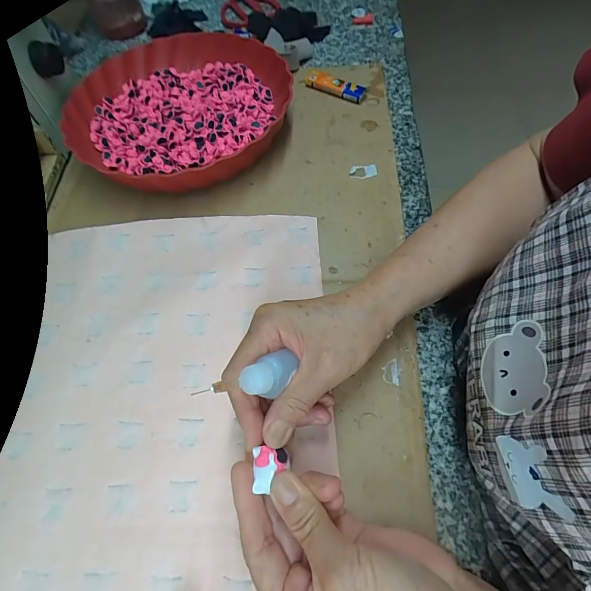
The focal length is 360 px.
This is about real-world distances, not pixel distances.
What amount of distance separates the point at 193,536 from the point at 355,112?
444 millimetres

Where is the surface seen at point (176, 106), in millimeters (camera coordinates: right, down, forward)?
(-146, -233, 438)

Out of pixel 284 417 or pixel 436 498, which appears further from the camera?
pixel 436 498

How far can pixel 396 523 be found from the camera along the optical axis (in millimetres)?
228

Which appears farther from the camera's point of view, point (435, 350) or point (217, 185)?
point (217, 185)

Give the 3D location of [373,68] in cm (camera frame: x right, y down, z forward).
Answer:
(10.2, -29.6, 46.5)

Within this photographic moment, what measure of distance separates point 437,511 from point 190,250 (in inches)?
11.40

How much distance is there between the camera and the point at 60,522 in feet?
0.783

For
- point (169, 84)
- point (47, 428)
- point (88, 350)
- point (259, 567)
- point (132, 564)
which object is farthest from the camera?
point (169, 84)

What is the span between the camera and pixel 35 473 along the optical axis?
0.835ft

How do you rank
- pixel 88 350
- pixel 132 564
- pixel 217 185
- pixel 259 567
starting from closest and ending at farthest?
pixel 259 567 < pixel 132 564 < pixel 88 350 < pixel 217 185

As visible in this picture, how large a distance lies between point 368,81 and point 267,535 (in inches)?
19.61

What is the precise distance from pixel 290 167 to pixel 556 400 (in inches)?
12.46

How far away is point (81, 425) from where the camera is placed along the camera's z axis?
0.269 m

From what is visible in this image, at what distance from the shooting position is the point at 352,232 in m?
0.343

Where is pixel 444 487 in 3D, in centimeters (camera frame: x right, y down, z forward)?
(10.1, 13.1, 24.3)

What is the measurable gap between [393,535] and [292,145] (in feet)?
1.203

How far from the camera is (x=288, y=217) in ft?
1.158

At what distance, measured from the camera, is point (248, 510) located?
0.194 m

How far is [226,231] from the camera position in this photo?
34.8 cm

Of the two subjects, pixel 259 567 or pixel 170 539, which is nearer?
pixel 259 567

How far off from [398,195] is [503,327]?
0.203 meters

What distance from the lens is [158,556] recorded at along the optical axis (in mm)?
227
